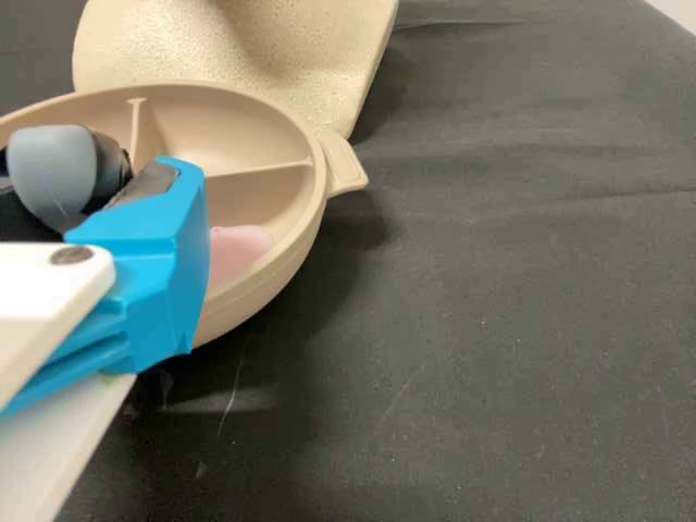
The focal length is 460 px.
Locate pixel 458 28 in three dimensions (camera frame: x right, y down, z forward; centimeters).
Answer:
(9.5, -20.9, 43.7)

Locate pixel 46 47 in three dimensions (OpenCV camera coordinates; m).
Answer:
(-0.273, -0.183, 0.418)

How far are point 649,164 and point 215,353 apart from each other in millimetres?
271

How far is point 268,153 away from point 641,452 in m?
0.216

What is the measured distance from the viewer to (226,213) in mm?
230

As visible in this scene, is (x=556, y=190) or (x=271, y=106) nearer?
(x=271, y=106)

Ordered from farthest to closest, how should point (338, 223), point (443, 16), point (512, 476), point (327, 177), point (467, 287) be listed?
1. point (443, 16)
2. point (338, 223)
3. point (467, 287)
4. point (327, 177)
5. point (512, 476)

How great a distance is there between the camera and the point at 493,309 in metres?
0.217

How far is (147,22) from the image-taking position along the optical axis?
0.303 m

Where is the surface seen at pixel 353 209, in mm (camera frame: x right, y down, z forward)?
(-1, -26, 265)

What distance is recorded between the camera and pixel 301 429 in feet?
0.591

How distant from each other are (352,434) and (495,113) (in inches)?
9.74

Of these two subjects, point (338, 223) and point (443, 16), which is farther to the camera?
point (443, 16)

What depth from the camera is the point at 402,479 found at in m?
0.167

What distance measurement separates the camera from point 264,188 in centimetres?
22.4

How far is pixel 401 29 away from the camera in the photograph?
1.434 ft

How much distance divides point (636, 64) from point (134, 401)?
1.385ft

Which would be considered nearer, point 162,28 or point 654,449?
point 654,449

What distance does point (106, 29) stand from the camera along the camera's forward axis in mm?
313

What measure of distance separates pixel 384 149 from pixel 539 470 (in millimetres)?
203

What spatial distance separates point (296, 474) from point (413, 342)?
0.072m

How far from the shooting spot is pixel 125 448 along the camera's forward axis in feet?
0.580

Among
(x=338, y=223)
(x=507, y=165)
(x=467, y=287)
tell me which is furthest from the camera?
(x=507, y=165)
